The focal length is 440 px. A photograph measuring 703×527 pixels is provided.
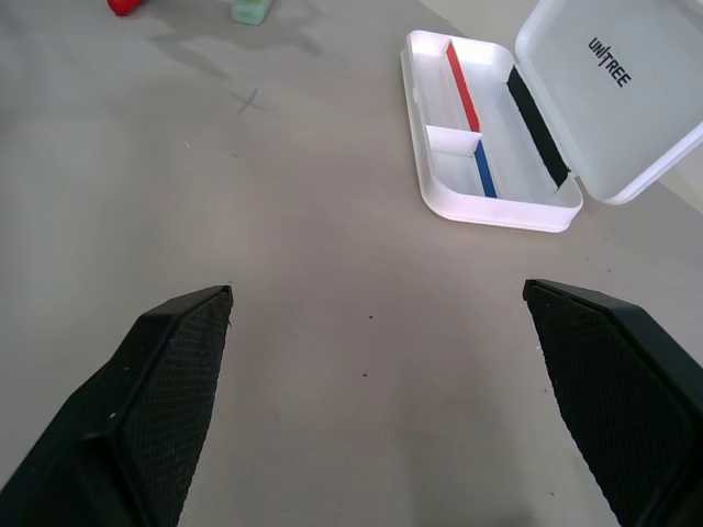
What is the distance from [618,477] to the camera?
0.068 metres

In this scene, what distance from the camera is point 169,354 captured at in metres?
0.068

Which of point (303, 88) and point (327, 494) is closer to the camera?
point (327, 494)

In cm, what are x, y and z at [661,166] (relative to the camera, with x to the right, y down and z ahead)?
(14.3, -4.3, 19.5)

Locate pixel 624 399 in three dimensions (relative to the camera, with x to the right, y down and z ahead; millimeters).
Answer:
(44, 22, 68)

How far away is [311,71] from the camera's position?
0.324 m

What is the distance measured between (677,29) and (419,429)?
22.5 centimetres

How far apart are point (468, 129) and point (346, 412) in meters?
0.222

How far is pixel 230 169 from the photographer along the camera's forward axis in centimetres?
23.6

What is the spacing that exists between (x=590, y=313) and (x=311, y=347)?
0.362ft

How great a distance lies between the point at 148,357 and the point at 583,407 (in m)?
0.075

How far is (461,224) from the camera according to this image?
9.12 inches

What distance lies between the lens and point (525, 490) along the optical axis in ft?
0.467

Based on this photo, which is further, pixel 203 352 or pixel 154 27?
pixel 154 27

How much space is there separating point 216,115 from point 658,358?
0.261 metres

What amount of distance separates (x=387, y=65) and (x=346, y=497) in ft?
1.042

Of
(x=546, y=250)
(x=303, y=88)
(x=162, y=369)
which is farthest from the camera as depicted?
(x=303, y=88)

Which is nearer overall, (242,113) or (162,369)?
(162,369)

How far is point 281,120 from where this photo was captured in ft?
0.896

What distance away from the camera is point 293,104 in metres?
0.288

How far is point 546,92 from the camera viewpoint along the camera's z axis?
298 mm

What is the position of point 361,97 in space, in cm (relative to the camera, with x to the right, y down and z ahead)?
(1.1, -11.7, 30.8)

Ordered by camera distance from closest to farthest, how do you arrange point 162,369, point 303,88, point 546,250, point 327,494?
point 162,369
point 327,494
point 546,250
point 303,88
